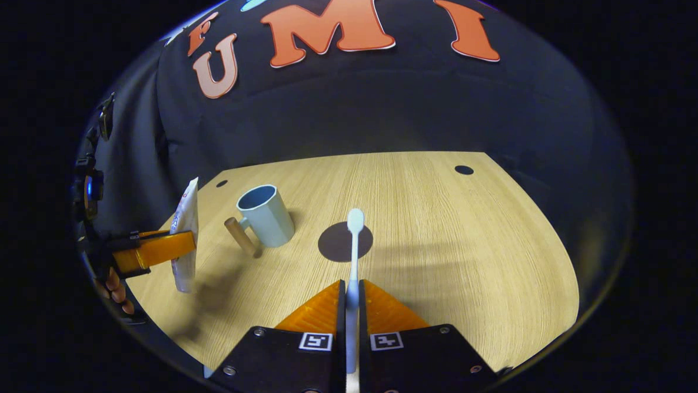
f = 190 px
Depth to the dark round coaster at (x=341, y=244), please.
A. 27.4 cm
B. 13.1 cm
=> A.
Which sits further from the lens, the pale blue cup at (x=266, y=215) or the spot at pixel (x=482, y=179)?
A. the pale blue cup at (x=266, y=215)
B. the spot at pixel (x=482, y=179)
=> B.
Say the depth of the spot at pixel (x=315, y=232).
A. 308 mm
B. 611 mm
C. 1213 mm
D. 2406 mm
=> A.
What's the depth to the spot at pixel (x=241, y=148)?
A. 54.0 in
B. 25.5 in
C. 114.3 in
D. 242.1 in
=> B.
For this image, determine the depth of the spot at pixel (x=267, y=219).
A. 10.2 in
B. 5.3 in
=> A.
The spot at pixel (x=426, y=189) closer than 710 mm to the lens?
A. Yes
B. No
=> A.
